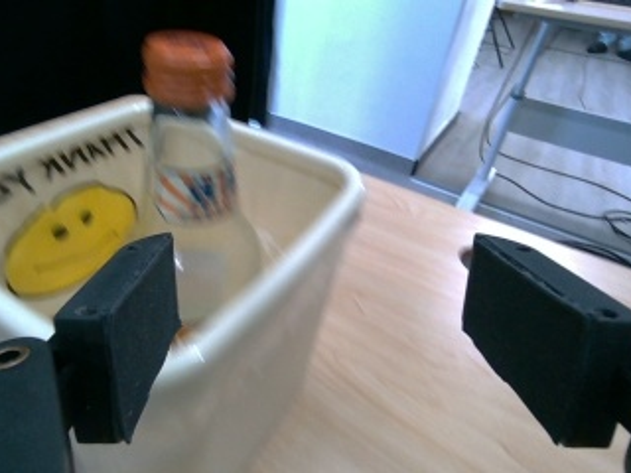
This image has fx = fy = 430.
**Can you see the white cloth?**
Nope.

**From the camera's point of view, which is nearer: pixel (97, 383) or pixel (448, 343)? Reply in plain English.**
Closer: pixel (97, 383)

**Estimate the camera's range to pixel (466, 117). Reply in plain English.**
Depth: 2.590 metres.

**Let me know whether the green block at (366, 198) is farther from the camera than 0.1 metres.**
This photo doesn't show any green block.

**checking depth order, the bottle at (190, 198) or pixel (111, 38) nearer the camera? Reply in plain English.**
I'd say the bottle at (190, 198).

